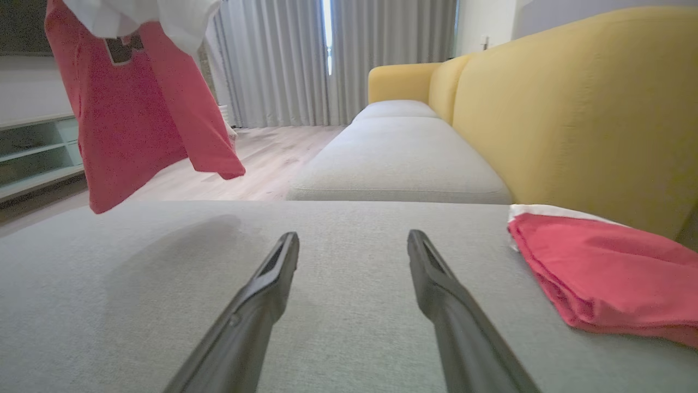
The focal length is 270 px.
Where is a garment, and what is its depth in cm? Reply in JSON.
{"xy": [144, 105], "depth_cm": 30.7}
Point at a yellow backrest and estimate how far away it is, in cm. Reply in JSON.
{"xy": [575, 111], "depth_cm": 47.4}
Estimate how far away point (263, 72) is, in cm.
357.6
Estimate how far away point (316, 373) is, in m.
0.195
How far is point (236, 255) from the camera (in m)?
0.321
